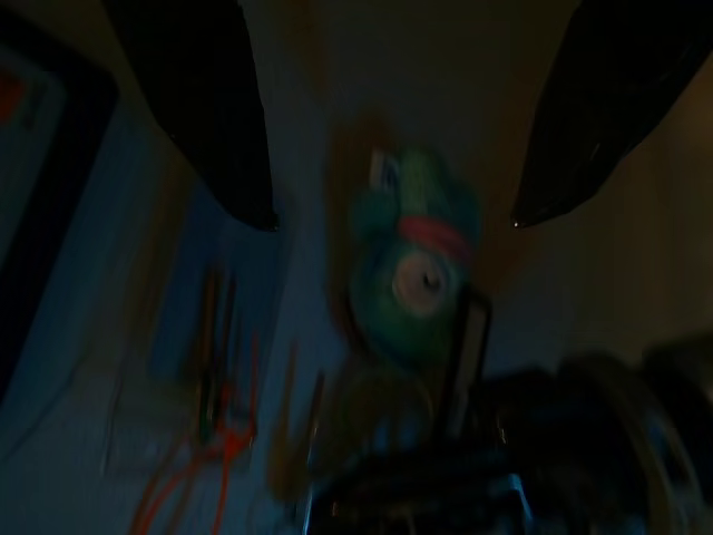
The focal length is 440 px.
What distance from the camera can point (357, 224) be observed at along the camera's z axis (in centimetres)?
18.0

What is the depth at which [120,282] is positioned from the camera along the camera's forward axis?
0.14 meters

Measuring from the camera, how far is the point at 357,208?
0.18 m

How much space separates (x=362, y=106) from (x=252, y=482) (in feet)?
0.59

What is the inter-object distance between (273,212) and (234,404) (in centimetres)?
9.3

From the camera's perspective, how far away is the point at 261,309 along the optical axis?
6.79 inches

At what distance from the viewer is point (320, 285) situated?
0.19 m

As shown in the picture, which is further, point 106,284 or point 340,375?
point 340,375

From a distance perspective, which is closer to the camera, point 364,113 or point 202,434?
point 202,434

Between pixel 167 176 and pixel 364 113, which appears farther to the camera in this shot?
pixel 364 113

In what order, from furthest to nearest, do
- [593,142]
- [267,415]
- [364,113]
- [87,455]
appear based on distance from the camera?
[364,113], [267,415], [87,455], [593,142]

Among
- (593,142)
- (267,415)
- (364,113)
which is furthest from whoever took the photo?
(364,113)

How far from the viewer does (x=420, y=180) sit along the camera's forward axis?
0.18m

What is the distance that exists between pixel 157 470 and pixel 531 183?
138 mm

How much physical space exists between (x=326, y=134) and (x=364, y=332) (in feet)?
0.31

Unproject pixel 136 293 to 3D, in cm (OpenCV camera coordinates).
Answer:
(-7.0, 0.6, 13.9)

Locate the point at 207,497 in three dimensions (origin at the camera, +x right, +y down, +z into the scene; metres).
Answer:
(-0.051, 0.076, 0.149)

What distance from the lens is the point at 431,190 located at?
0.602 ft

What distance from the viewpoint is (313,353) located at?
189 mm

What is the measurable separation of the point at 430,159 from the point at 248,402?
0.12 meters

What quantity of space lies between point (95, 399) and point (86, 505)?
0.099 ft

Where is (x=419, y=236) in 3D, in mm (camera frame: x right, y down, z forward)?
(25, -16, 179)

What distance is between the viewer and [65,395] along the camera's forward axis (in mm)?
125
